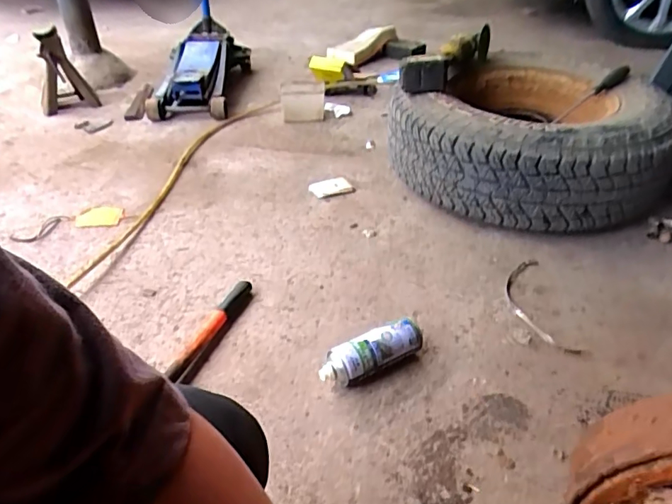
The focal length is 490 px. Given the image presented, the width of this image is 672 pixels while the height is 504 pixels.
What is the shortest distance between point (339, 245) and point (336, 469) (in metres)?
0.52

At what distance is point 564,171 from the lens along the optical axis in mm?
984

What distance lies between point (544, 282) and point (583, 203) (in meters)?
0.18

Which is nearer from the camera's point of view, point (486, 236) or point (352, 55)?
point (486, 236)

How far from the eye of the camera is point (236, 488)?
254 millimetres

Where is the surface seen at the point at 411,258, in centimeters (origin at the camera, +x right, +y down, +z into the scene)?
(16.3, 1.5, 106.8)

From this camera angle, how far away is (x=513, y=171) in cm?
100.6

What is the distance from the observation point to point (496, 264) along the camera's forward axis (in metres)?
1.04

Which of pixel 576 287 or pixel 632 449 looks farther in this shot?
pixel 576 287

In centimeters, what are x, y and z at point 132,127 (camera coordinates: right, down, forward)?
(-67.1, -41.1, 158.8)

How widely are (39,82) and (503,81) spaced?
5.252 feet

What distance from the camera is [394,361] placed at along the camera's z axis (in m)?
0.82

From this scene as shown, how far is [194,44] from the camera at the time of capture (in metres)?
1.85

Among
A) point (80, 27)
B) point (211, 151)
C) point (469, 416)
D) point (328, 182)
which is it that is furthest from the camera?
point (80, 27)

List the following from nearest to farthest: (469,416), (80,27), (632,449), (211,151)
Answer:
(632,449), (469,416), (211,151), (80,27)

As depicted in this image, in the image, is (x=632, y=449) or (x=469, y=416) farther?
(x=469, y=416)

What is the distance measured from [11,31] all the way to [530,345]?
2.49 m

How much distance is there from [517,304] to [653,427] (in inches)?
19.73

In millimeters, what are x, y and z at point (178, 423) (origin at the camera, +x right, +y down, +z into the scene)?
(-83, 90, 254)

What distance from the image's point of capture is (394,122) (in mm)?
1177

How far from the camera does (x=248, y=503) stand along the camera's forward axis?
0.25 meters

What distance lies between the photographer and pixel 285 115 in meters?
1.64

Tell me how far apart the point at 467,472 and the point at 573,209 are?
0.60 m
